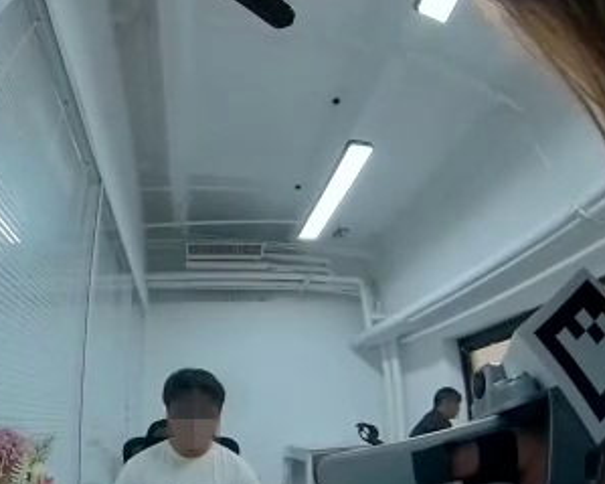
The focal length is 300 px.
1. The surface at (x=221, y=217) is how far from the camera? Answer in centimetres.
348.8 centimetres
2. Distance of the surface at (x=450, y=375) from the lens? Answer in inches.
127.3 inches
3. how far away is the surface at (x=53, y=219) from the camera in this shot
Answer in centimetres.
84.9 centimetres
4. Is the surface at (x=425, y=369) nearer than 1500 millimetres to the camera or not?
no
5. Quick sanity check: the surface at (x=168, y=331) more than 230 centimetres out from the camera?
yes
